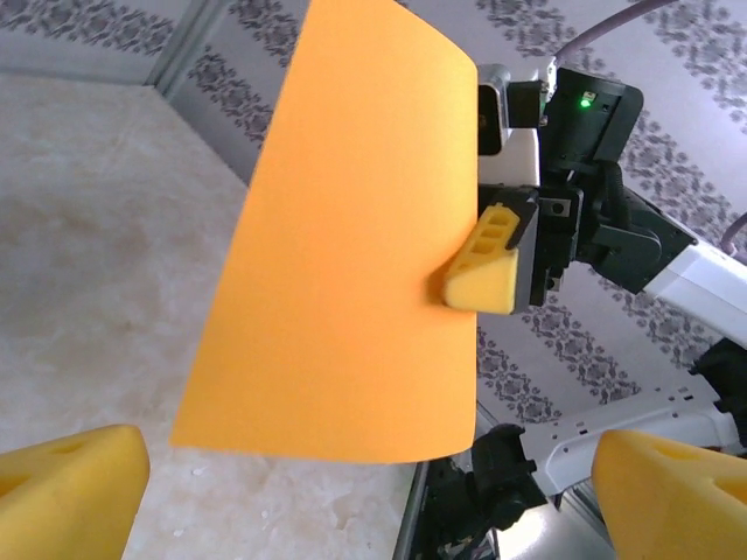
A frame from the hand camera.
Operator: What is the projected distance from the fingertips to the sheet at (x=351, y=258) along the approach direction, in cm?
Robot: Looks like 9.9 centimeters.
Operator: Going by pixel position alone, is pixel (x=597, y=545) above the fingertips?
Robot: No.
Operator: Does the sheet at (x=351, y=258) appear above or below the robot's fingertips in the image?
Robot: The sheet at (x=351, y=258) appears above the robot's fingertips in the image.
